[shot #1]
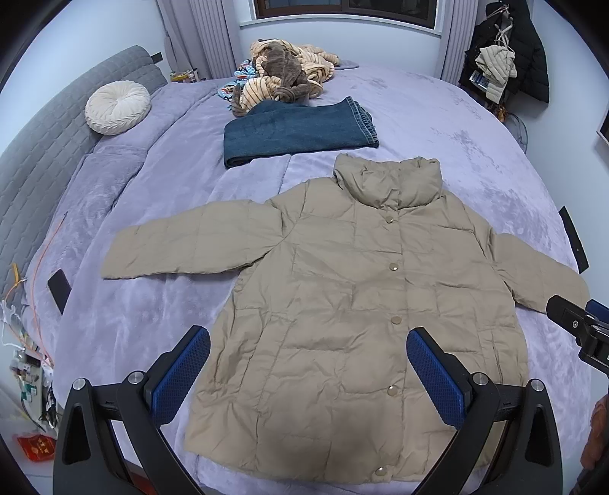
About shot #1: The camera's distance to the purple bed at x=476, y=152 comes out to fifty-eight centimetres.
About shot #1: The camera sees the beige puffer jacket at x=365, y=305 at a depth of thirty-four centimetres.
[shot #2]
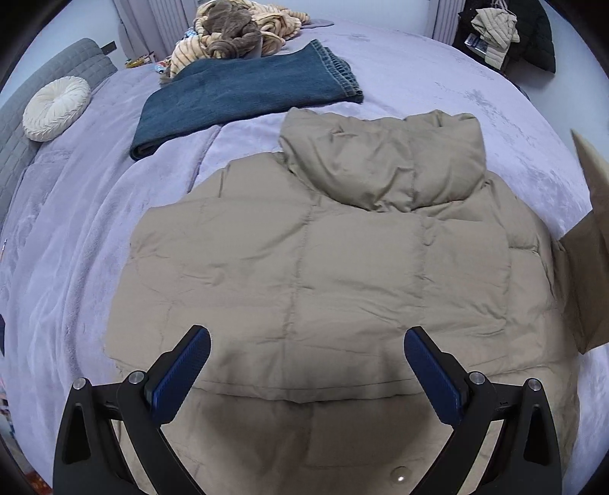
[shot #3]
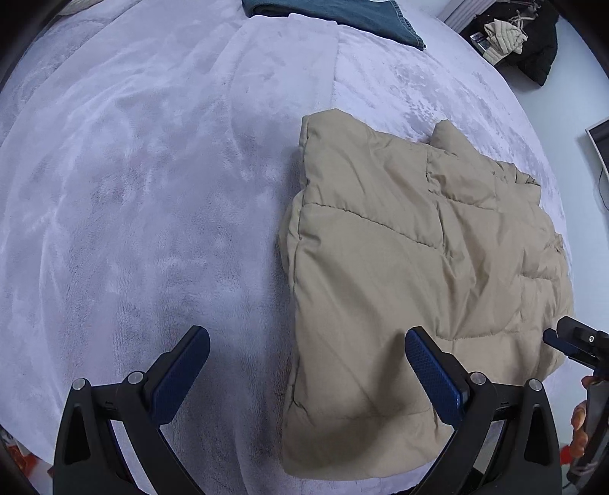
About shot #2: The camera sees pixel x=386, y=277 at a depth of seventeen centimetres.
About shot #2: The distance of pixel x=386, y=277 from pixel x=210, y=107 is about thirty-eight centimetres.
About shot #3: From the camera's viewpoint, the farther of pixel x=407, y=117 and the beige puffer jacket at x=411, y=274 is pixel x=407, y=117.
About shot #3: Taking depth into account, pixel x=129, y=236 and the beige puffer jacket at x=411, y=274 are nineteen centimetres apart.
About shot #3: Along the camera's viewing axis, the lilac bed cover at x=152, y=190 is fifteen centimetres out.
